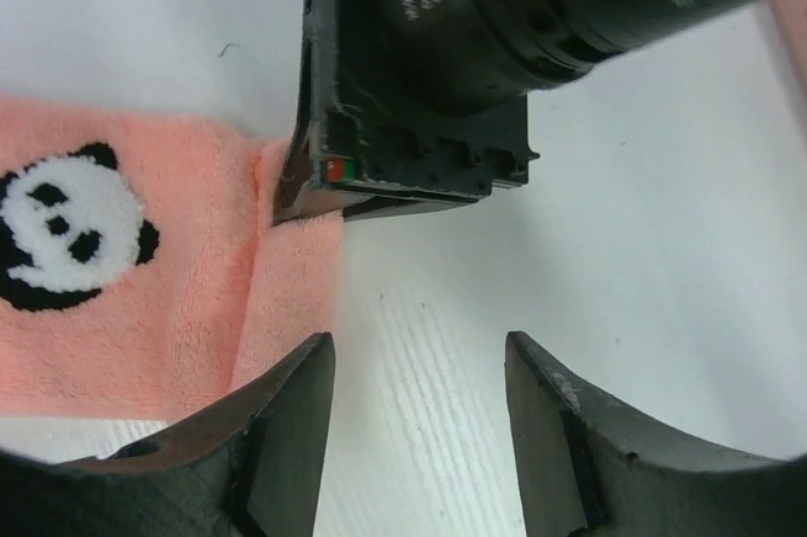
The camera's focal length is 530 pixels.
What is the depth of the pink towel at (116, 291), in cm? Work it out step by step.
Actual span ≈ 12.8 cm
Edges: (114, 417), (119, 113)
Span in the image = √((119 − 114)² + (417 − 113)²) = 304 px
Distance = focal length × actual span / span in the image = 530 × 12.8 / 304 = 22.3 cm
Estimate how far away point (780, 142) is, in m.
0.328
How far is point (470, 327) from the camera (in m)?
0.265
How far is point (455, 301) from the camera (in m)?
0.265
